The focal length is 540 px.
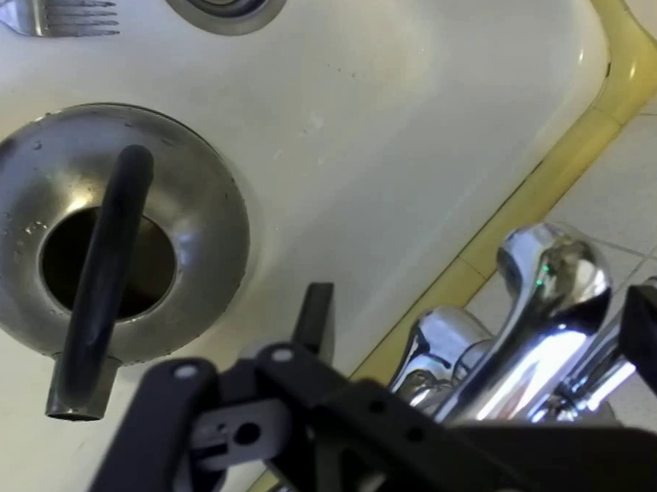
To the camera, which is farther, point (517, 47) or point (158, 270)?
point (517, 47)

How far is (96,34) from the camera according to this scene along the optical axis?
41.3 cm

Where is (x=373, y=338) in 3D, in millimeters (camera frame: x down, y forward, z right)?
(67, 382, 33)

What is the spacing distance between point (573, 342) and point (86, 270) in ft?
0.659

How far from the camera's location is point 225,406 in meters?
0.112

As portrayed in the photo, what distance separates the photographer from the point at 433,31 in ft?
1.567

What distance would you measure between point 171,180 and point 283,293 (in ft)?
0.583

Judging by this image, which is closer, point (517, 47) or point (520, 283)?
point (520, 283)

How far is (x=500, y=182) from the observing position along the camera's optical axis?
38.7cm

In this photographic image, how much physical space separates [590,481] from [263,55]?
438 mm

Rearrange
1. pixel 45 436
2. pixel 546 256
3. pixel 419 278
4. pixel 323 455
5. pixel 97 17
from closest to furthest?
pixel 323 455 < pixel 546 256 < pixel 419 278 < pixel 97 17 < pixel 45 436

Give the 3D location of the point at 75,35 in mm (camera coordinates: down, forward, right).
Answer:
(-154, 410, -183)

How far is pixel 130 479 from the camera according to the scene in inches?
3.29

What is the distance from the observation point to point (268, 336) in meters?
0.493

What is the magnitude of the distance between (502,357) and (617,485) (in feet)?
0.232

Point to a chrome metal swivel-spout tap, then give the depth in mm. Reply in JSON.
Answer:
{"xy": [524, 357], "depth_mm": 146}

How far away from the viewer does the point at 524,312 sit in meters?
0.146

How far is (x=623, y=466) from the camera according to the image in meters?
0.082
